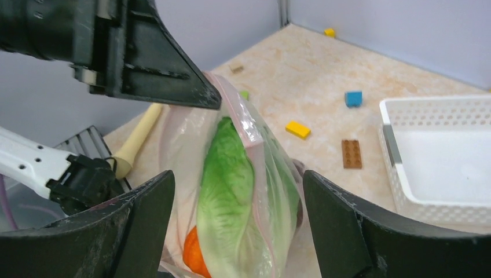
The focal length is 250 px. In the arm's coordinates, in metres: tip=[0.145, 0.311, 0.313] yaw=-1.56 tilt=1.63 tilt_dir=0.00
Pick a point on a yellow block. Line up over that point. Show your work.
Yellow block: pixel (295, 128)
Where the gripper would land: (254, 226)
Error right in the picture ≈ 0.072 m
Error up in the picture ≈ 0.306 m
Picture right, in the arm's axes = (cos(yaw), sin(yaw)) = (cos(-1.56), sin(-1.56)) = (0.011, -1.000)
Picture up, in the arm's axes = (-sin(yaw), cos(yaw)) = (1.000, 0.011)
Move = error right × picture right + error up × picture up = 0.072 × (0.011, -1.000) + 0.306 × (1.000, 0.011) = (0.307, -0.069) m
New position = tip + move = (0.145, 0.311) + (0.307, -0.069) = (0.452, 0.242) m
Distance to move = √(0.307² + (-0.069)²) = 0.315 m
Lined up before moving (within 0.02 m)? 0.315 ≥ 0.02, so no
